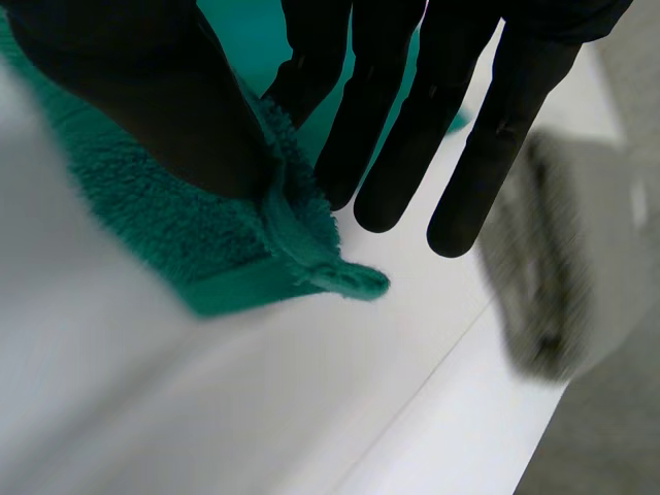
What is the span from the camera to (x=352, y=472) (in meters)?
0.218

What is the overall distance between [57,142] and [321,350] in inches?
6.03

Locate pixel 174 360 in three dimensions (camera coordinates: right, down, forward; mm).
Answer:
(-65, 50, 173)

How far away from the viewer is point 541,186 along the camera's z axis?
0.291 m

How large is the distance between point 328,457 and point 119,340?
121 mm

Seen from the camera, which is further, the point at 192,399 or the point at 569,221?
the point at 569,221

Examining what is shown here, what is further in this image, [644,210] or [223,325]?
[644,210]

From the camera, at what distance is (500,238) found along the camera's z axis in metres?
0.304

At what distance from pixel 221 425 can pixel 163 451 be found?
0.083 feet

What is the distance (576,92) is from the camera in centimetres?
50.3

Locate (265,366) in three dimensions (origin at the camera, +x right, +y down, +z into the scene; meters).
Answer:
(-0.030, 0.059, 0.197)

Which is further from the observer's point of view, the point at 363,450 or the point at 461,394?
the point at 461,394

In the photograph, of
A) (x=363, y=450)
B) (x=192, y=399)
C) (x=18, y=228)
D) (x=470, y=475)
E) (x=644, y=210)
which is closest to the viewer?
(x=18, y=228)

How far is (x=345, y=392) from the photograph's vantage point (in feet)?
0.733

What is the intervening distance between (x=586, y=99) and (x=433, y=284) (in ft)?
1.367

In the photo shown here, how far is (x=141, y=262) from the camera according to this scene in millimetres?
171

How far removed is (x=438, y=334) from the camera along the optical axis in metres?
0.276

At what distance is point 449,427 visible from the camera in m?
0.269

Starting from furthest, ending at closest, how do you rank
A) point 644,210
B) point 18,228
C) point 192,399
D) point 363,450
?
point 644,210
point 363,450
point 192,399
point 18,228

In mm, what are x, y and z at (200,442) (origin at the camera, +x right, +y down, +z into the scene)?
(-54, 86, 174)

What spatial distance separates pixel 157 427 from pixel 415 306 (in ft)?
0.544

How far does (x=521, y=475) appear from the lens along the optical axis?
12.29 inches

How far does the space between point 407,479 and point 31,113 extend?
26.5cm
